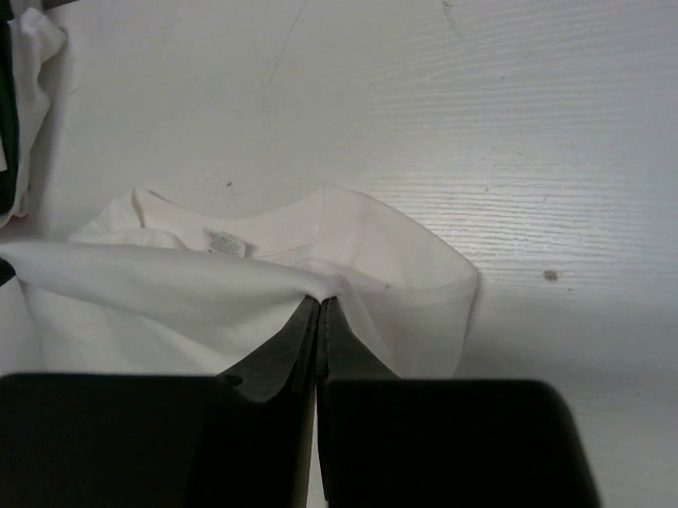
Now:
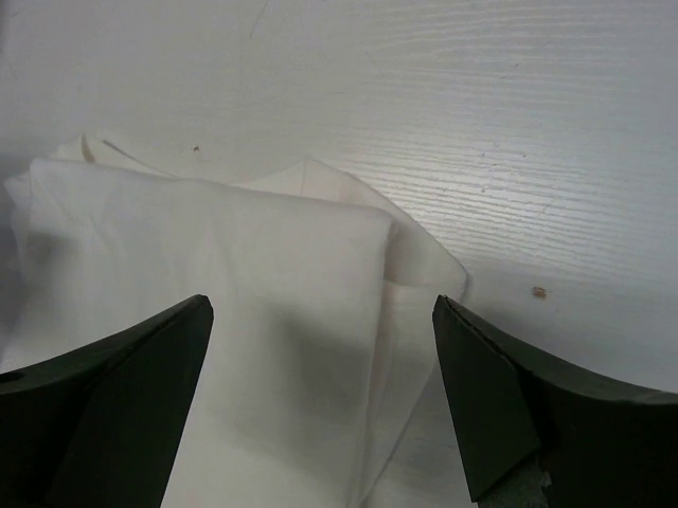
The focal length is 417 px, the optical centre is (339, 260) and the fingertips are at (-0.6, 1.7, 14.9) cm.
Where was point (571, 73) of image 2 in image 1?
[553, 78]
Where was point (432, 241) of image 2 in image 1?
[445, 242]
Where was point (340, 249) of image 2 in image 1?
[362, 262]
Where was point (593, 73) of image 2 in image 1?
[573, 75]
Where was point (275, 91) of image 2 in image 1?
[294, 127]
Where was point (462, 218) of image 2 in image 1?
[471, 216]
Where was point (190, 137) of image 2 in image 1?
[222, 175]
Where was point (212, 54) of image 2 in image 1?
[237, 103]
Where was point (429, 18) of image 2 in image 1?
[421, 48]
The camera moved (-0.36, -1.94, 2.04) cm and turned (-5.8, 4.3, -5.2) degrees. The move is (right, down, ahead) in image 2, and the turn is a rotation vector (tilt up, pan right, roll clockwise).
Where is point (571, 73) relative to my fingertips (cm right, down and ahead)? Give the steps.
In image 1: (553, 78)
Lens distortion: small
Without the rotation = (553, 78) rotated by (5.8, -4.3, 5.2) degrees = (541, 53)
Parallax in x = 541 - 571 = -30 px
Pixels from centre = 541 - 339 = 202 px
Depth = (focal length * move right - pixels from centre * move ahead) / parallax = (417 * (-0.36) - 202 * 2.04) / (-30) = (-150.12 - 412.08) / (-30) = -562.2 / (-30) = 18.7 cm
Right of the camera: about 10.6 cm
Down from the camera: about -8.5 cm
From the fingertips = (right, down, depth) - fingertips = (10.6, -8.5, 18.7) - (-0.6, 1.7, 14.9) = (11.2, -10.2, 3.8) cm
Would the fingertips close on that exact spot? no
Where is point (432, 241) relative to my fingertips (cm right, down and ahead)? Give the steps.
In image 1: (445, 242)
Lens distortion: small
Without the rotation = (445, 242) rotated by (5.8, -4.3, 5.2) degrees = (416, 208)
Parallax in y = 208 - 241 = -33 px
Pixels from centre = 208 - 260 = -52 px
Depth = (focal length * move down - pixels from centre * move ahead) / parallax = (417 * (-1.94) - (-52) * 2.04) / (-33) = (-808.98 - (-106.08)) / (-33) = -702.9 / (-33) = 21.3 cm
Right of the camera = (x - centre x) * depth / focal length = (432 - 339) * 21.3 / 417 = 4.8 cm
Down from the camera = (y - centre y) * depth / focal length = (241 - 260) * 21.3 / 417 = -1.0 cm
From the fingertips = (right, down, depth) - fingertips = (4.8, -1.0, 21.3) - (-0.6, 1.7, 14.9) = (5.4, -2.7, 6.4) cm
Would the fingertips close on that exact spot? no
